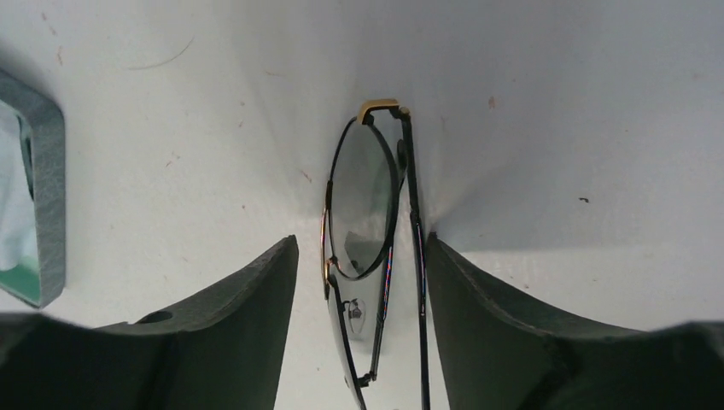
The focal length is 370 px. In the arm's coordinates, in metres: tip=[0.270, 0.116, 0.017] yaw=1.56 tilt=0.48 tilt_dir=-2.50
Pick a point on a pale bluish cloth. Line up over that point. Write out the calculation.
Pale bluish cloth: at (19, 245)
Where the gripper would land: (366, 237)
Offset right in the picture ≈ -0.211 m
Offset up in the picture ≈ -0.039 m
Picture right, in the arm's axes = (cos(yaw), sin(yaw)) = (cos(1.56), sin(1.56)) = (0.011, 1.000)
Picture up, in the arm's axes = (-sin(yaw), cos(yaw)) = (-1.000, 0.011)
Move = offset right * picture right + offset up * picture up = -0.211 * (0.011, 1.000) + (-0.039) * (-1.000, 0.011) = (0.037, -0.211) m
Target = tip + move = (0.270, 0.116) + (0.037, -0.211) = (0.307, -0.095) m
Distance to move = sqrt(0.037^2 + (-0.211)^2) = 0.214 m
Lined up to begin with (within 0.02 m)? 0.214 >= 0.02, so no
